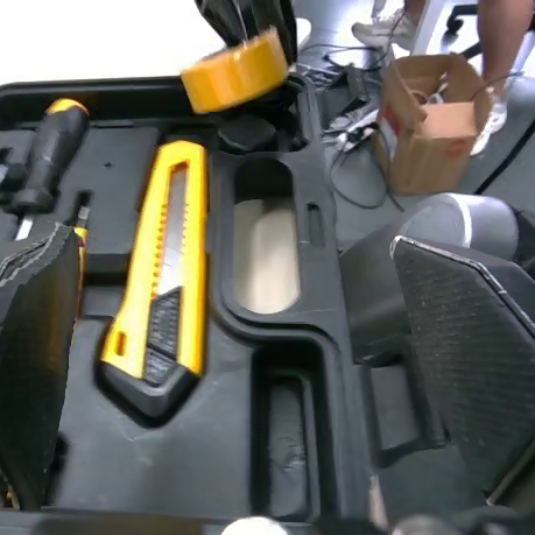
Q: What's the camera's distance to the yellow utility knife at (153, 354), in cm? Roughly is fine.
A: 16 centimeters.
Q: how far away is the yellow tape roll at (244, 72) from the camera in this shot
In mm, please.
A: 204 millimeters.
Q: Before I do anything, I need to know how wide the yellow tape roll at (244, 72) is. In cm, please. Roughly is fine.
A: 2 centimeters.
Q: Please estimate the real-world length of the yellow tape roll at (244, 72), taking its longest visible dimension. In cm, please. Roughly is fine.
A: 5 centimeters.
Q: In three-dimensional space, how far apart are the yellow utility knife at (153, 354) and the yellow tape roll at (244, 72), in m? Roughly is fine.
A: 0.13 meters.
